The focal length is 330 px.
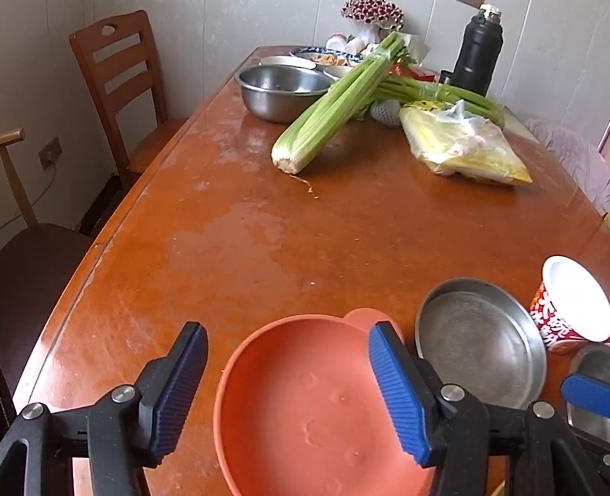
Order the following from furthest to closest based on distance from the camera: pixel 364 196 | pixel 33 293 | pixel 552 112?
pixel 552 112 → pixel 33 293 → pixel 364 196

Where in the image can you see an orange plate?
(310, 437)

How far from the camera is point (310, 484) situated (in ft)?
0.545

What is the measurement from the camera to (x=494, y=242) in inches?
14.40

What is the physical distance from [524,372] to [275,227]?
0.926ft

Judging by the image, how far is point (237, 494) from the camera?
0.139 m

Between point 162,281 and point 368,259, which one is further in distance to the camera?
point 368,259

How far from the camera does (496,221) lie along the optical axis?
0.398 meters

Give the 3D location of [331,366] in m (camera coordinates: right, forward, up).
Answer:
(0.019, 0.225, -0.084)

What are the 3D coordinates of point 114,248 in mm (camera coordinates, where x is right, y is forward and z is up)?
(-183, 280, -1)

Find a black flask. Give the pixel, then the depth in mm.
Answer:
(480, 50), 600 mm

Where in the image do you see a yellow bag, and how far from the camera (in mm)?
(466, 147), 408 mm

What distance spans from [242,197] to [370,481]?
300mm

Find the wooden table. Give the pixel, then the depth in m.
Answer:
[273, 233], 0.324 m

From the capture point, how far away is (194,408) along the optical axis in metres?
0.195

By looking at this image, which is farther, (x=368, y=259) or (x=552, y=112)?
(x=552, y=112)

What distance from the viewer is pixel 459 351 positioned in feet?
0.825

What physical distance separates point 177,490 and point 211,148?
1.313 ft

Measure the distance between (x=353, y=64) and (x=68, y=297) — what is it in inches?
29.60

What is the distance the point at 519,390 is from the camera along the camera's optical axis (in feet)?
0.737

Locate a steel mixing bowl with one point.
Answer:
[284,90]

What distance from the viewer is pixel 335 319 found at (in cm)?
22.8
